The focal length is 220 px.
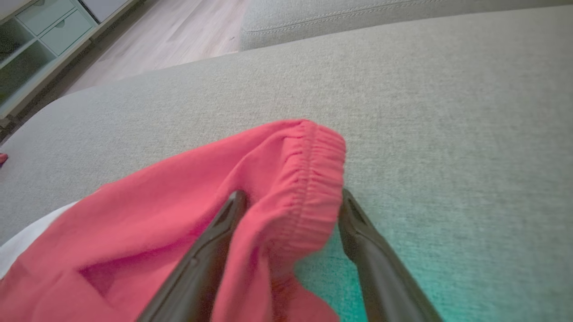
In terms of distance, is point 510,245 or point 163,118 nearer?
point 510,245

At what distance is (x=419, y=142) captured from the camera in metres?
0.125

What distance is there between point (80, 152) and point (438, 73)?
33.8cm

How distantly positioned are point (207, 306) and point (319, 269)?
5.4cm

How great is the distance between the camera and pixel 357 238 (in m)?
0.077

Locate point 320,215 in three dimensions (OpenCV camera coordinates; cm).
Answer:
(1.3, 1.5, 8.6)

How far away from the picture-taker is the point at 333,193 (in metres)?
0.091

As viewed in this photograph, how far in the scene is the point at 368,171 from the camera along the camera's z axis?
0.406ft

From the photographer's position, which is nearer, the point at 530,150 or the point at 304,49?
the point at 530,150

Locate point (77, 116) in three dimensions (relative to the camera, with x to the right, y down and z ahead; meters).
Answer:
(-0.284, -0.084, 0.288)

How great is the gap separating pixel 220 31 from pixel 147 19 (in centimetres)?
119.3

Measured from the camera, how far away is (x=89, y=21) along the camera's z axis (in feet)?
5.201

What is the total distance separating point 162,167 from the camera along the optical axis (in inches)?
4.85

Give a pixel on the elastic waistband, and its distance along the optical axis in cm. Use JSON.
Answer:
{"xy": [312, 179], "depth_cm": 9.0}

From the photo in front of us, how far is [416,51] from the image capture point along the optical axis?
0.574 feet

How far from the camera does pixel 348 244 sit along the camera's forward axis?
8.2cm

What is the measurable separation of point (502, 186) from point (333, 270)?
0.298 ft
